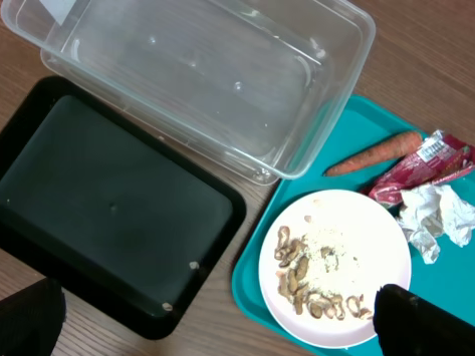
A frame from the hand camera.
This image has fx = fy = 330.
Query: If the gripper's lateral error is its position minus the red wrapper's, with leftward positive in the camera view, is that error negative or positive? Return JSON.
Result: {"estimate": "positive"}
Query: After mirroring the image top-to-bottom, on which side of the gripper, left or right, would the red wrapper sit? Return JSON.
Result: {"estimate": "right"}
